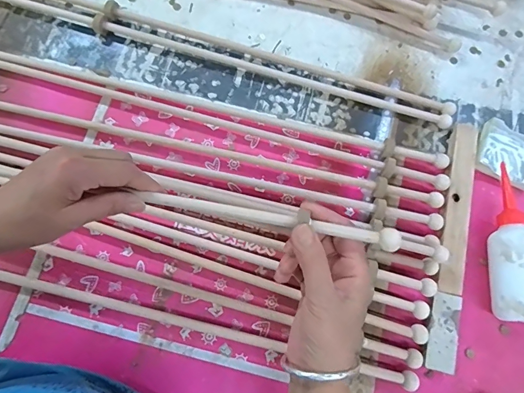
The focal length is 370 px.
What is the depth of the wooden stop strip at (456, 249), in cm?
43.6
